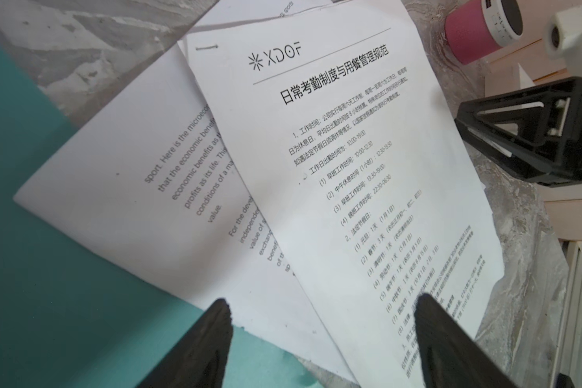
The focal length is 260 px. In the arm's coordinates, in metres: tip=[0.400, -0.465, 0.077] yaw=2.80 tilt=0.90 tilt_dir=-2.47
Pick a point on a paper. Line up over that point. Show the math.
Paper: at (318, 84)
Spot straight below the gripper: (258, 287)
Gap right in the image ≈ 0.034 m
Gap up in the image ≈ 0.122 m
Image right, in the arm's axes = (cos(yaw), sin(yaw)) = (cos(2.80), sin(2.80)) = (-0.942, 0.335)
Image up, in the arm's axes = (-sin(yaw), cos(yaw)) = (-0.335, -0.942)
Move = gap right * image right + gap up * image up = 0.034 * (-0.942, 0.335) + 0.122 * (-0.335, -0.942) = (-0.073, -0.104) m
Goal = tip + move = (0.400, -0.465) + (-0.073, -0.104) = (0.327, -0.569) m
Length of the move = sqrt((-0.073)^2 + (-0.104)^2) = 0.127 m
Lined up already (within 0.02 m)? 0.127 >= 0.02, so no
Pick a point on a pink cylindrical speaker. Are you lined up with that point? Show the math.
Pink cylindrical speaker: at (483, 26)
Spot straight below the gripper: (258, 287)
Gap right in the image ≈ 0.216 m
Gap up in the image ≈ 0.224 m
Image right, in the arm's axes = (cos(yaw), sin(yaw)) = (cos(2.80), sin(2.80)) = (-0.942, 0.335)
Image up, in the arm's axes = (-sin(yaw), cos(yaw)) = (-0.335, -0.942)
Move = gap right * image right + gap up * image up = 0.216 * (-0.942, 0.335) + 0.224 * (-0.335, -0.942) = (-0.279, -0.139) m
Goal = tip + move = (0.400, -0.465) + (-0.279, -0.139) = (0.121, -0.604) m
Length of the move = sqrt((-0.279)^2 + (-0.139)^2) = 0.312 m
Lined up (within 0.02 m)? 0.312 >= 0.02, so no
